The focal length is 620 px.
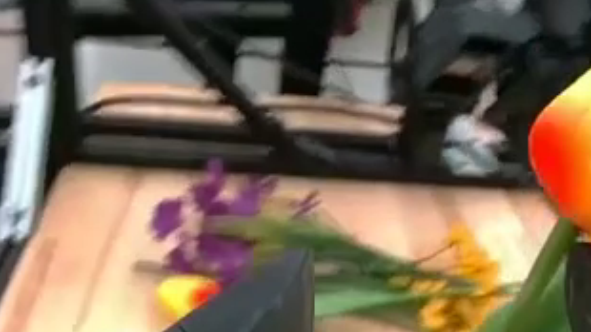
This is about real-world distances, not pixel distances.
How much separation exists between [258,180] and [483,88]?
37.8 centimetres

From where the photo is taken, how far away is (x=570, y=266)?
0.097 m

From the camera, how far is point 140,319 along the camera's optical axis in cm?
48.2

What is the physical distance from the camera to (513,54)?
0.262 metres

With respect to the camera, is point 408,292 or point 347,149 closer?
point 408,292

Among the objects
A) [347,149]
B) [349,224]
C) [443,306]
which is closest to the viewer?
[443,306]

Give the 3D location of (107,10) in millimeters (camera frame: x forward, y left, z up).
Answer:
(830, 236, 198)

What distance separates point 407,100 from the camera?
2.122ft

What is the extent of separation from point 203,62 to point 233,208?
14.3 centimetres

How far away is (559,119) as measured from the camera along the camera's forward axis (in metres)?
0.098

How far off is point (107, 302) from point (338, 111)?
1.278 ft

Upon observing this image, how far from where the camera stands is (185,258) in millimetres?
504

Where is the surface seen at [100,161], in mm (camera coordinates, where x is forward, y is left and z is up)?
(644, 190, 4)

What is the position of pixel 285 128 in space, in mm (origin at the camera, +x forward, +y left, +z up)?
(640, 8, 38)

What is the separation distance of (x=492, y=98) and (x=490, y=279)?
27.2cm

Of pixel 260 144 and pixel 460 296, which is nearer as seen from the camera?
pixel 460 296

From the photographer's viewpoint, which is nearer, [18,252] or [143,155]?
[18,252]

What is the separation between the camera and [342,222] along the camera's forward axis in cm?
60.9

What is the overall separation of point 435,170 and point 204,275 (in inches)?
11.69

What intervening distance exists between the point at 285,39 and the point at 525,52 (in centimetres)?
70.3

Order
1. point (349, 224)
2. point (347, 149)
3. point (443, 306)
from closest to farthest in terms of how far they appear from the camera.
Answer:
point (443, 306), point (349, 224), point (347, 149)

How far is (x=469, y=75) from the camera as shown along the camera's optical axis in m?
0.280

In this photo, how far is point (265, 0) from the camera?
89.9cm
